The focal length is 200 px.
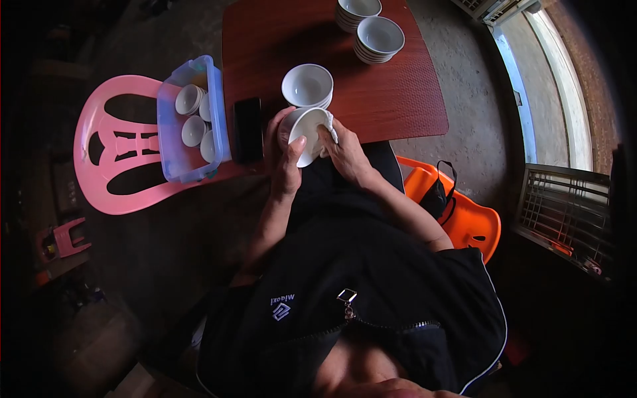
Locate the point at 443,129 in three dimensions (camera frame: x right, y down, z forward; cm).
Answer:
(33.2, -16.9, 43.3)

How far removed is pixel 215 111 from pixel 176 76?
0.784ft

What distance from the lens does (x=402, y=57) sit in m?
0.406

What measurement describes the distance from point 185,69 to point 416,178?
34.14 inches

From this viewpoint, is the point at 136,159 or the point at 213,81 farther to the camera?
the point at 136,159

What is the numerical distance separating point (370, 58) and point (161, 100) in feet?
1.965

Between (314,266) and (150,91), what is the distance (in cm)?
68.4

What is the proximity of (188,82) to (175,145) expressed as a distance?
21.0cm

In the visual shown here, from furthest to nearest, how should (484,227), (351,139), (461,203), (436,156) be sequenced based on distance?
(436,156)
(461,203)
(484,227)
(351,139)

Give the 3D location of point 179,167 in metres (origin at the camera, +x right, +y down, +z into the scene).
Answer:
(-0.405, -0.082, 0.510)

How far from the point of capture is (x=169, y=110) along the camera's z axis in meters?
0.480

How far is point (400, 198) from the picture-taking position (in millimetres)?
335

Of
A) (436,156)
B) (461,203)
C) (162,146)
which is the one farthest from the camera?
(436,156)

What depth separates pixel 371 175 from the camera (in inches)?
12.87

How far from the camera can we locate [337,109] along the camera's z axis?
1.478 ft

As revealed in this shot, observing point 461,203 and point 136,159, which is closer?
point 136,159

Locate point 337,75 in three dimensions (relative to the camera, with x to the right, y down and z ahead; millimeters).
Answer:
(56, -292, 436)

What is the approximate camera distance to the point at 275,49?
16.49 inches

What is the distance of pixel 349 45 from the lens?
40.7cm

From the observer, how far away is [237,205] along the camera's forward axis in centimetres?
91.3

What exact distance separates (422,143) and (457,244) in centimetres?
56.2

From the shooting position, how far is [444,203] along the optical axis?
65.8 cm
